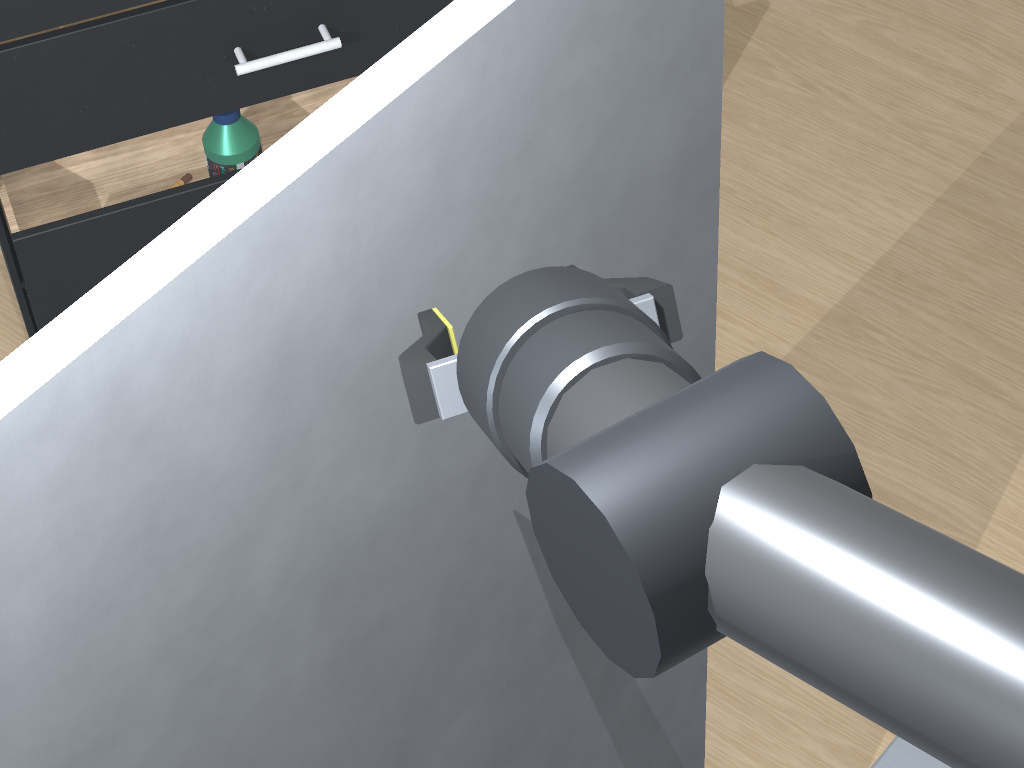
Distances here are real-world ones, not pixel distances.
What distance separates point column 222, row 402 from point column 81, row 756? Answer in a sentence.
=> The vector from point column 222, row 402 to point column 81, row 756 has a length of 0.158 metres.
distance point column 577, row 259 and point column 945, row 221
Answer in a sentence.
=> Taking depth into account, point column 577, row 259 and point column 945, row 221 are 1.694 metres apart.
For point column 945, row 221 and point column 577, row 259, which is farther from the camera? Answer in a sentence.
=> Of the two, point column 945, row 221 and point column 577, row 259, the farther is point column 945, row 221.
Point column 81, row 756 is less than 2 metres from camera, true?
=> yes
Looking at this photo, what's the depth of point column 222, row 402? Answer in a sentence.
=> Point column 222, row 402 lies at roughly 0.867 metres from the camera.
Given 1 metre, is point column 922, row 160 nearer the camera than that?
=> no
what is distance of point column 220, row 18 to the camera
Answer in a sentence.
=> From the lens, point column 220, row 18 is about 2.265 metres away.
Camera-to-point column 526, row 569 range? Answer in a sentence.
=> The z-distance from the camera to point column 526, row 569 is 1.157 metres.
